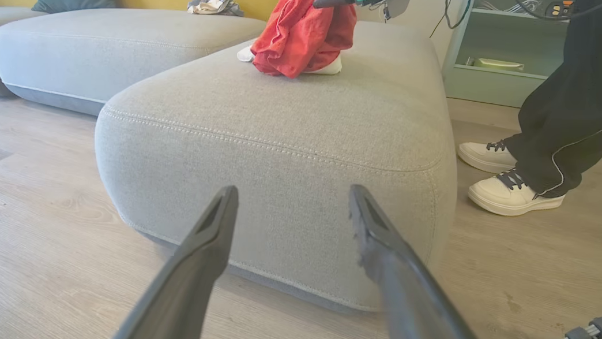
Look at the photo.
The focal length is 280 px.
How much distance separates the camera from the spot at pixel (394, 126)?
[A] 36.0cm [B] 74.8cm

A

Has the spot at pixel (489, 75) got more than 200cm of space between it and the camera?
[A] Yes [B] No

B

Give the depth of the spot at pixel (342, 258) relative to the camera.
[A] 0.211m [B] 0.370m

B

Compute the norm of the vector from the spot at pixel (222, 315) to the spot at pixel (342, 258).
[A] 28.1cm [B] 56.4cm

A

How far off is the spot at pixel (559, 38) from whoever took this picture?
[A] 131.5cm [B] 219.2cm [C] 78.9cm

A

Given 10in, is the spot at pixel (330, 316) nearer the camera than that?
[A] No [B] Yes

A

